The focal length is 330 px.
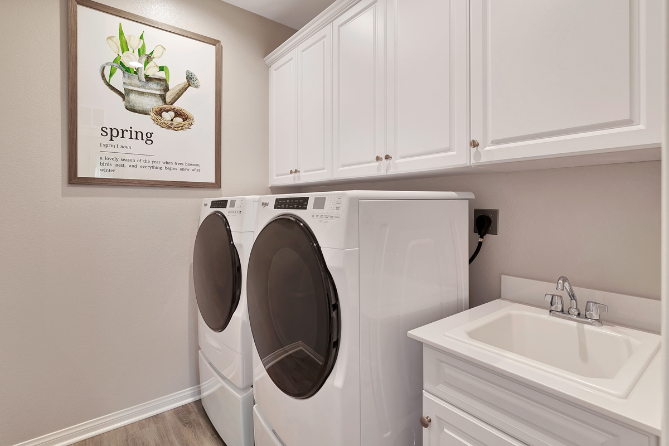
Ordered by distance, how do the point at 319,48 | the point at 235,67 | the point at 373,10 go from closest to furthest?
the point at 373,10 < the point at 319,48 < the point at 235,67

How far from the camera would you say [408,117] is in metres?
1.42

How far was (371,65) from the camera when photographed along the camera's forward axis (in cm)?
158

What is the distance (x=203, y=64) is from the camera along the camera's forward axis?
86.6 inches

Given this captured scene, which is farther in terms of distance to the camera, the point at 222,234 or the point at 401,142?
the point at 222,234

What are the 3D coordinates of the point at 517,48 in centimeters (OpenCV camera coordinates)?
(59, -56, 105)

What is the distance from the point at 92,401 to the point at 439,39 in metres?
2.58

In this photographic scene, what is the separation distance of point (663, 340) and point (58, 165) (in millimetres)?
2408

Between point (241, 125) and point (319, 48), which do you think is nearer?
point (319, 48)

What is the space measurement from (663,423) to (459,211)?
1.03m

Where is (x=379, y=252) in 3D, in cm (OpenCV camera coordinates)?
(15, 10, 110)

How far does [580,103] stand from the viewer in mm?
931

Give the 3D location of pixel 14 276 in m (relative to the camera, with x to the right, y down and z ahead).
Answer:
(-1.64, 0.28, 1.69)

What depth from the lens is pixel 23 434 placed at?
1712mm

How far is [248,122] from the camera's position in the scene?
2426 mm

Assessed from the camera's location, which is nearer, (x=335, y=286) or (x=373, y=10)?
(x=335, y=286)

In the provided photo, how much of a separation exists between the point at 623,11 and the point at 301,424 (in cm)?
156

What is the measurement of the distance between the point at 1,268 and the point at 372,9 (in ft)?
7.35

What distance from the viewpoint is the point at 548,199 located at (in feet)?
4.41

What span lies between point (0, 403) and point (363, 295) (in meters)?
2.00

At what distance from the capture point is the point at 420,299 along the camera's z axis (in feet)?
4.08

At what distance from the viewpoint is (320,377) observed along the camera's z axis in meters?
1.07

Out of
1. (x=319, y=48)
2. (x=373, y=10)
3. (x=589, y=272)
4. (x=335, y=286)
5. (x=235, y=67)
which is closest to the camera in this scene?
(x=335, y=286)
